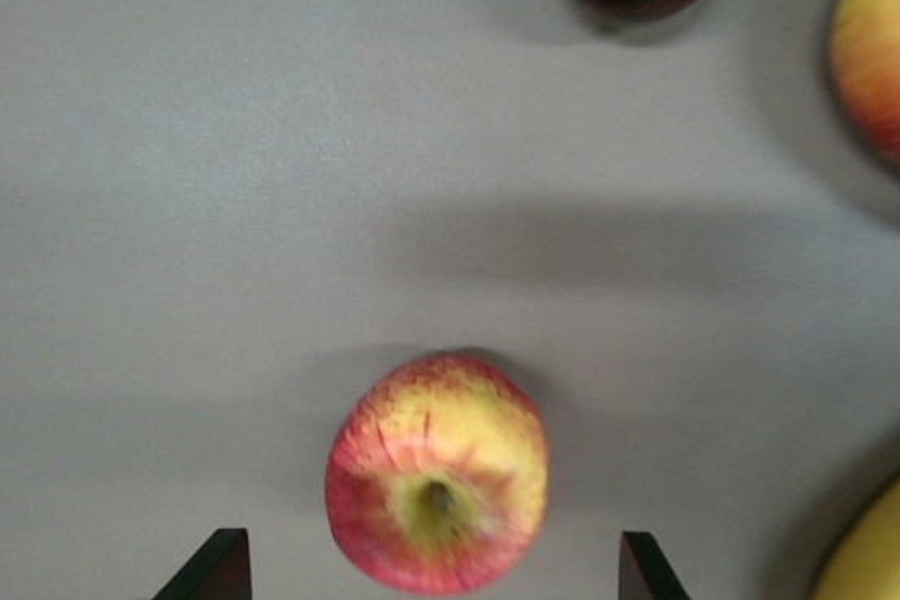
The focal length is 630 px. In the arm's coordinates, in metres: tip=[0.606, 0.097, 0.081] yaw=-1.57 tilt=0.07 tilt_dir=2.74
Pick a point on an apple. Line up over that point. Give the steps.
Apple: at (437, 472)
Where the gripper would land: (442, 520)
Error right in the picture ≈ -0.001 m
Error up in the picture ≈ 0.016 m
Picture right, in the arm's axes = (cos(yaw), sin(yaw)) = (cos(-1.57), sin(-1.57)) = (0.001, -1.000)
Picture up, in the arm's axes = (-sin(yaw), cos(yaw)) = (1.000, 0.001)
Move = error right × picture right + error up × picture up = -0.001 × (0.001, -1.000) + 0.016 × (1.000, 0.001) = (0.016, 0.001) m
New position = tip + move = (0.606, 0.097) + (0.016, 0.001) = (0.622, 0.098) m
Length of the move = √(0.016² + 0.001²) = 0.016 m
Already lined up (within 0.02 m)? 0.016 < 0.02, so yes
